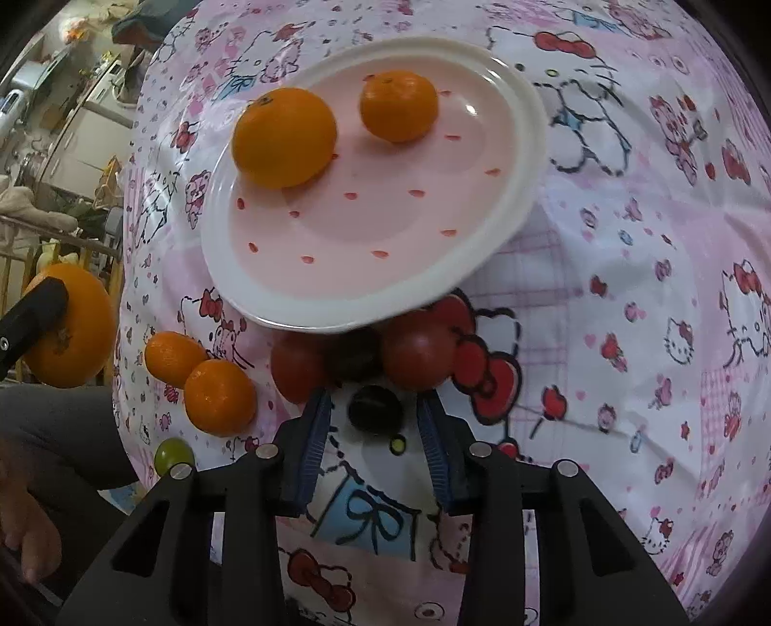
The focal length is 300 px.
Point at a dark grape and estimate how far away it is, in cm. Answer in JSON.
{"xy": [375, 410], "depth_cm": 11.6}
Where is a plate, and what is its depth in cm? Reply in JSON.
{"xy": [366, 299], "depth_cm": 11.0}
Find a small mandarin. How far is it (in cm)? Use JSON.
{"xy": [399, 106], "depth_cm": 11.6}
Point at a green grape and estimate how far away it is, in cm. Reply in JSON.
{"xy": [174, 455], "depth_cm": 15.0}
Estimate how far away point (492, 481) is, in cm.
6.3
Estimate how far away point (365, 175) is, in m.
0.147
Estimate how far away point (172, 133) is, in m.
0.212
